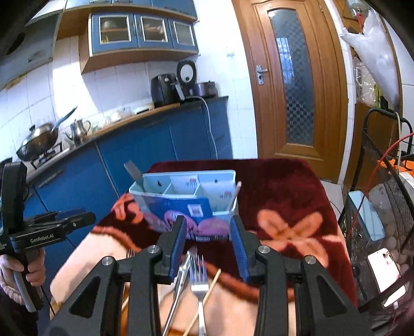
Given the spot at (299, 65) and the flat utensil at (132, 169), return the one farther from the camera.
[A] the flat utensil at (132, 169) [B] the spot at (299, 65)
[B]
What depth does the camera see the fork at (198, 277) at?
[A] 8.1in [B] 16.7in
[A]
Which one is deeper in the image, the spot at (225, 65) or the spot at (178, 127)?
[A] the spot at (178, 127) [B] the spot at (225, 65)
[B]
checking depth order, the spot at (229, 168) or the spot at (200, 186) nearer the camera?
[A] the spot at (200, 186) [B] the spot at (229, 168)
[A]
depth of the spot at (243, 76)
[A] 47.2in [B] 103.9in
[A]
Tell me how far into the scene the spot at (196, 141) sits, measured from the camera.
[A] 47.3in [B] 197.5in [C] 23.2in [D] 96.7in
[A]
